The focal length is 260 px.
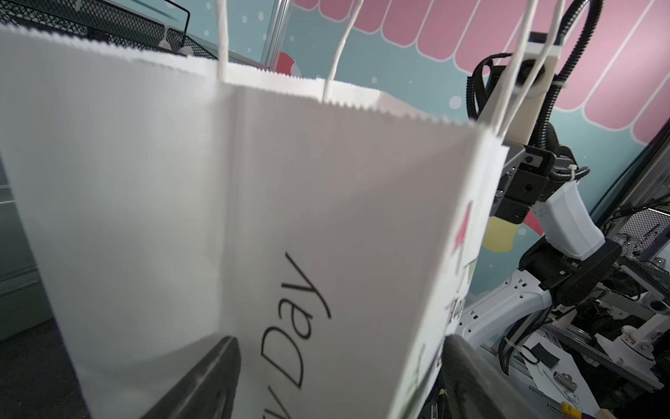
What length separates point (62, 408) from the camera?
322 mm

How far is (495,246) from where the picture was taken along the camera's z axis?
707 millimetres

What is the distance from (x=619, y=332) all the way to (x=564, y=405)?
642 mm

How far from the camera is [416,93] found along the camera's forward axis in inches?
27.57

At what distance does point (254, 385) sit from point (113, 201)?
0.070 m

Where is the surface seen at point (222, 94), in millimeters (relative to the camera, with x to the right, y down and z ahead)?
(-28, -27, 64)

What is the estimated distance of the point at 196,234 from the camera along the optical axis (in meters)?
0.078

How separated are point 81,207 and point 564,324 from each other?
4.672ft

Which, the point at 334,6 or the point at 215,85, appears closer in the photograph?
the point at 215,85

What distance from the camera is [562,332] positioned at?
0.980 metres

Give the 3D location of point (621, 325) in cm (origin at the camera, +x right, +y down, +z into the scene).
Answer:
(113.5, 43.1, 99.9)

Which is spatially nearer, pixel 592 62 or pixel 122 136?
pixel 122 136

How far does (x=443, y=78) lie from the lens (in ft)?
2.191

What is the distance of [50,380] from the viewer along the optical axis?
33.9 cm

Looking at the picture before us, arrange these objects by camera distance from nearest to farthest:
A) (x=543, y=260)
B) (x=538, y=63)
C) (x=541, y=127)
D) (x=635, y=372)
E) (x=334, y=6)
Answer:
1. (x=538, y=63)
2. (x=541, y=127)
3. (x=543, y=260)
4. (x=334, y=6)
5. (x=635, y=372)

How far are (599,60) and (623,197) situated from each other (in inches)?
11.44

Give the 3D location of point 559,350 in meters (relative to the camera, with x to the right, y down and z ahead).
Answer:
(0.778, 0.458, 0.877)

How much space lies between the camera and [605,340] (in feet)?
3.311

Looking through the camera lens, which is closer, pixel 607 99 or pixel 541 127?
pixel 541 127

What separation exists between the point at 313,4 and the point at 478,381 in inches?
36.52

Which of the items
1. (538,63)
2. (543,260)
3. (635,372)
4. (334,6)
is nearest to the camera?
(538,63)

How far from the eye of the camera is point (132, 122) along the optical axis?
6.3 cm

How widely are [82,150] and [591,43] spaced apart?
0.860 m
